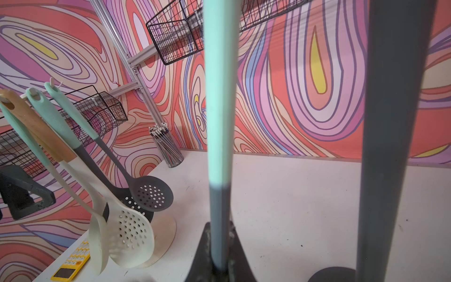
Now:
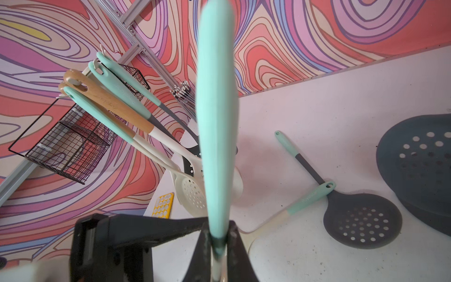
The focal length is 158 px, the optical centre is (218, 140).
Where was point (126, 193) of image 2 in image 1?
[64, 215]
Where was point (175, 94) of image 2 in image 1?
[151, 132]
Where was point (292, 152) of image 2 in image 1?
hidden
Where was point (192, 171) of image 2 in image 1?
[108, 217]
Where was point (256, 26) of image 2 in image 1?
hidden
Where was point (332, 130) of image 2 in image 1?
[271, 213]
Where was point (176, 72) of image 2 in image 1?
[164, 113]
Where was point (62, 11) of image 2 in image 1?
[79, 42]
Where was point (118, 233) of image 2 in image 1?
moved
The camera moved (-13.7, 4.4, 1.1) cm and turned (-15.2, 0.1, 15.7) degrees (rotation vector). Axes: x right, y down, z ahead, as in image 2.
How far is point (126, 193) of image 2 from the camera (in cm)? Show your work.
In image 1: (64, 215)
Lens distortion: small, but non-square pixels can throw off triangulation
Depth ≈ 64.8 cm
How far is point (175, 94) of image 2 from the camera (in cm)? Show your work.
In image 1: (151, 132)
Lens distortion: small
Corrected for the turn = (151, 132) rotated by (15.2, -0.1, -15.7) degrees = (143, 109)
Disparity in x = 143 - 175 = -32 px
Pixels from centre = 143 - 218 = -75 px
Depth = (focal length · move right - pixels from centre · move ahead) / disparity = (158 · (-13.7) - (-75) · 1.1) / (-32) = (-2164.6 - (-82.5)) / (-32) = -2082.1 / (-32) = 65.1 cm
